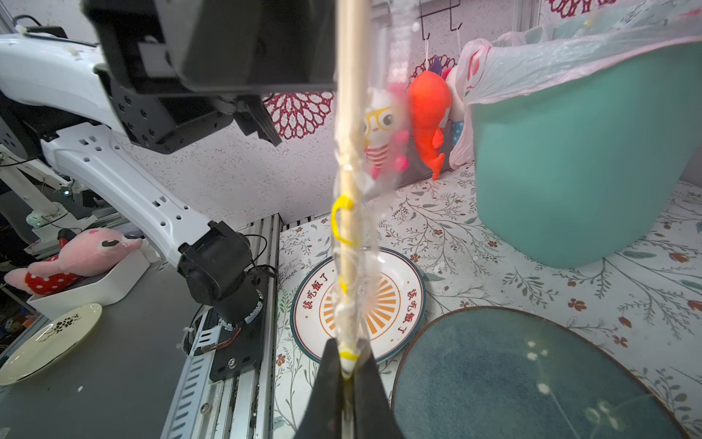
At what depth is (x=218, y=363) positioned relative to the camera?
345 mm

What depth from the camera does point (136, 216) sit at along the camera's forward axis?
304 mm

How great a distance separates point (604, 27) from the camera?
309 millimetres

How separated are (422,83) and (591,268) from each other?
1.434ft

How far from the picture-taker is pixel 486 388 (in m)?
0.245

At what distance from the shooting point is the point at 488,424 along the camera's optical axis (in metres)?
0.224

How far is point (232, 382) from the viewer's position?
0.329 meters

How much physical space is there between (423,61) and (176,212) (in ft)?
1.924

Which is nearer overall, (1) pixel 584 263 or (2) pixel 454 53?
(1) pixel 584 263

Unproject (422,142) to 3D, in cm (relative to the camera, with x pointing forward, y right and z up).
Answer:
(60.6, 18.3, 16.7)

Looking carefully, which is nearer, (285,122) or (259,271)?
(259,271)

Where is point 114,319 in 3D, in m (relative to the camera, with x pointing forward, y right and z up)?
(0.496, -0.474, -0.198)

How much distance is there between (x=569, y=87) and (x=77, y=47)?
455 mm

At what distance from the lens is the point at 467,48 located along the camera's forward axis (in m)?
0.323

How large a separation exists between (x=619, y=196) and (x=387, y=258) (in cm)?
29.1

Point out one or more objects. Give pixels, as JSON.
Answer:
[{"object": "packaging", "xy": [355, 289]}]

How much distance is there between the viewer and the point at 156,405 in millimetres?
329

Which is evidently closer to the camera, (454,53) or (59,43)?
(59,43)
